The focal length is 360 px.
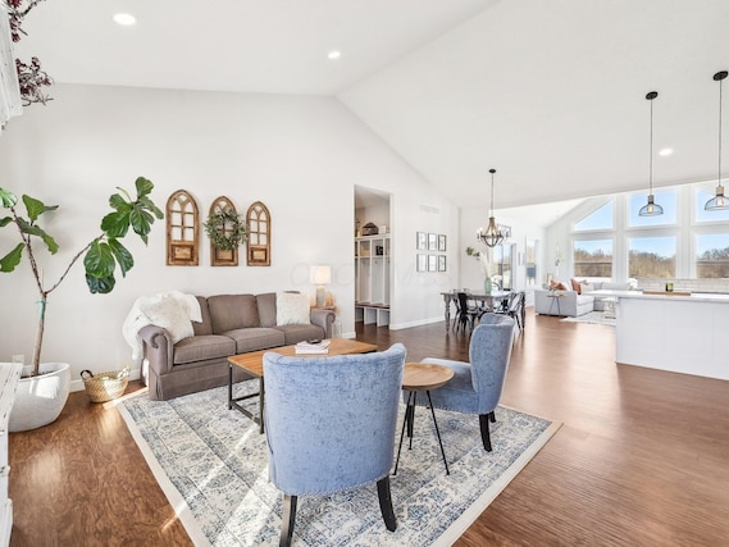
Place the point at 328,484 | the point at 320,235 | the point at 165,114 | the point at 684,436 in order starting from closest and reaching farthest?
the point at 328,484 → the point at 684,436 → the point at 165,114 → the point at 320,235

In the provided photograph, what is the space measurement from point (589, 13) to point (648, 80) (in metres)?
1.33

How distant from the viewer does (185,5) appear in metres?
2.80

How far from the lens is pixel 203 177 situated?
4.62 metres

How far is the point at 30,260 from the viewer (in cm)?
342

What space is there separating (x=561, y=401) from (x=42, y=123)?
5.76m

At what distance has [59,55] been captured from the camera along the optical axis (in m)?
3.16

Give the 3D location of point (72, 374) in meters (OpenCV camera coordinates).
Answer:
(-3.05, 1.06, 3.78)

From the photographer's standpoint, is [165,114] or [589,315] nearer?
[165,114]

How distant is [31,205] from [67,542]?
113 inches

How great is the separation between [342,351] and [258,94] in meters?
3.91

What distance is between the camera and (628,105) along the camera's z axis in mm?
4761

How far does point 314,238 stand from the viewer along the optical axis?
5800 millimetres

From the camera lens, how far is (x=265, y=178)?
5205 millimetres

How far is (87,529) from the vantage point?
179cm

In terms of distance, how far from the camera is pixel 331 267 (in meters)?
6.06

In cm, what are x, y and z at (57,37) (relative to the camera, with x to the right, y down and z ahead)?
(-246, -189, 290)

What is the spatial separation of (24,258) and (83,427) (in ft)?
5.91

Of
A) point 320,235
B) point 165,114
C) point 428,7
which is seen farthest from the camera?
point 320,235

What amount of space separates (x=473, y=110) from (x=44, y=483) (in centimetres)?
626

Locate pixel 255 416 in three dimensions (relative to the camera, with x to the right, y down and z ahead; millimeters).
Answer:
(-909, 1201, 3000)

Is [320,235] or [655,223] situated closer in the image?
[320,235]

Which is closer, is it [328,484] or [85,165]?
[328,484]
